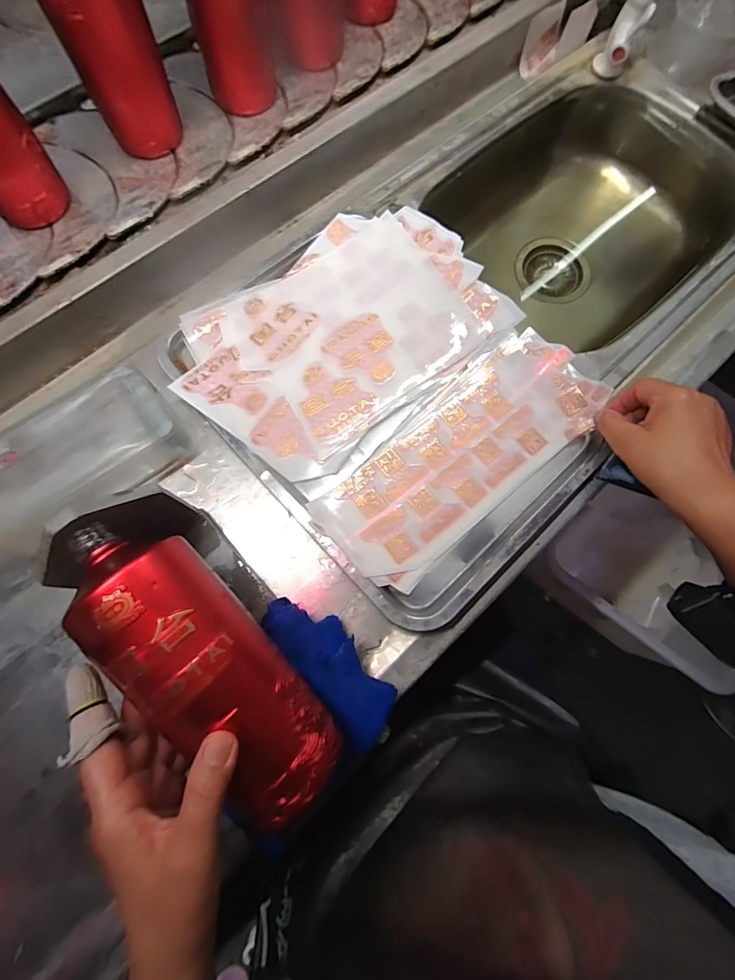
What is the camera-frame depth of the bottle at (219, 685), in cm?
26.2
